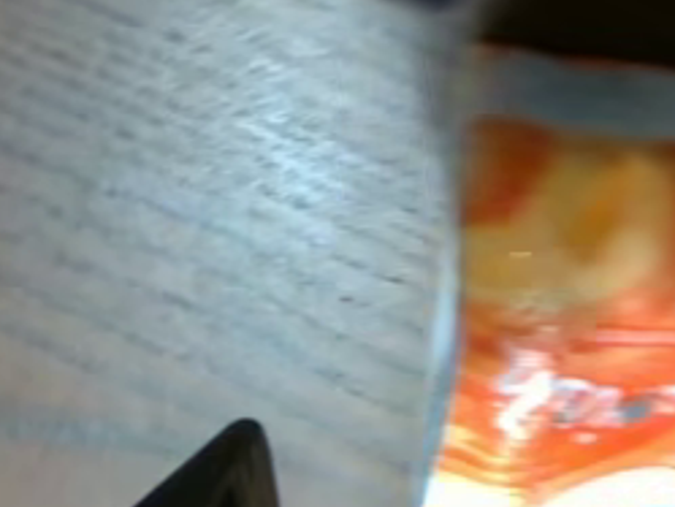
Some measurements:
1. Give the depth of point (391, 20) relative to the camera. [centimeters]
Roughly 11.5 centimeters from the viewpoint.
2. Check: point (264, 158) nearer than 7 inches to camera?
yes
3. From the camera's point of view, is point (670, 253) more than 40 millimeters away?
yes
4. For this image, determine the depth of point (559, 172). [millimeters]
It's 90 millimeters away.
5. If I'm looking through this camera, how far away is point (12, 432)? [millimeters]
It's about 175 millimeters away.
